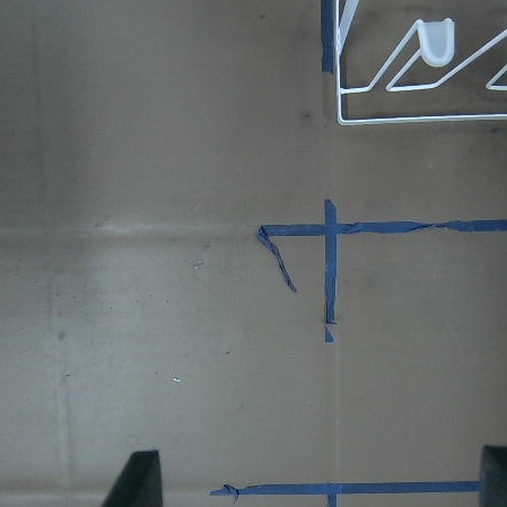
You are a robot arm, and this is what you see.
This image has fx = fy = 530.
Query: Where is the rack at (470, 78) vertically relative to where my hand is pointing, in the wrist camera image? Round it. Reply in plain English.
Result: To bring the jaws onto the rack at (470, 78) vertically in the wrist view, the gripper should travel 19 centimeters up.
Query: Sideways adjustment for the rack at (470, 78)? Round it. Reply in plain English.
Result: To be in line with the rack at (470, 78), the fingertips should slide 15 centimeters right.
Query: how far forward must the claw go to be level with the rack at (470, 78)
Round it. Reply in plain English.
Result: Counting only the direction the gripper points, the rack at (470, 78) is ahead of the jaw tips by 31 centimeters.
